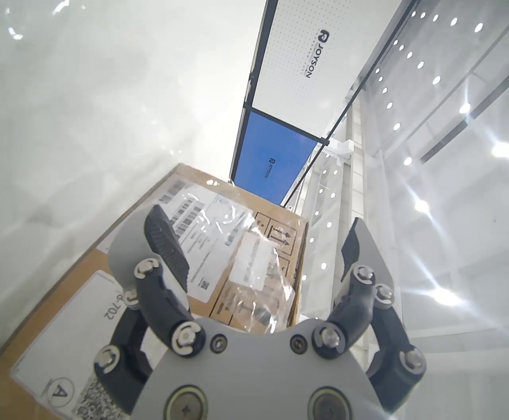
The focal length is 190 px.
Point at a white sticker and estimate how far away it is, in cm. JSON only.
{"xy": [255, 253], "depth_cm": 17.6}
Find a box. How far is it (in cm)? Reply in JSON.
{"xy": [87, 314], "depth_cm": 11.6}
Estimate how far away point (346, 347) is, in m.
0.058
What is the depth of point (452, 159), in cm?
382.0
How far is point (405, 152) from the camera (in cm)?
495.0
